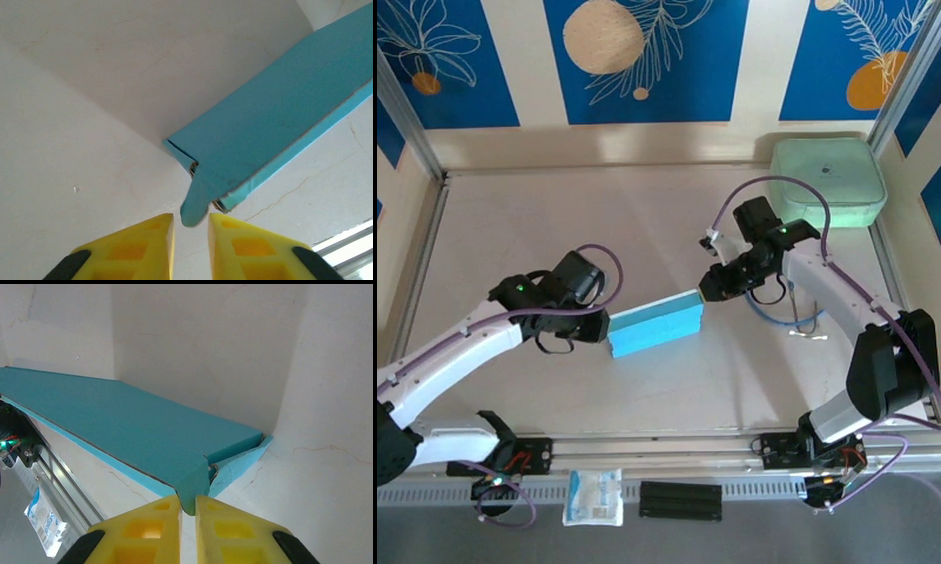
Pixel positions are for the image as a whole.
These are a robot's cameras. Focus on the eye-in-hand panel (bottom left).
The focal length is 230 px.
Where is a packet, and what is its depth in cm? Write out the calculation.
Location: (41, 523)
Edges: (33, 496), (60, 545)
Span in the image = √((60 - 33)² + (545 - 496)²) = 56 px
Actual span ≈ 10.2 cm
Distance = focal length × actual span / span in the image = 230 × 10.2 / 56 = 41.9 cm
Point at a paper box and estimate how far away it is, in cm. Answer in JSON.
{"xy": [117, 424], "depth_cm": 15.1}
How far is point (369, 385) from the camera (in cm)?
17.2
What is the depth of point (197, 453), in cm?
13.0
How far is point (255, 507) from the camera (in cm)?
22.3
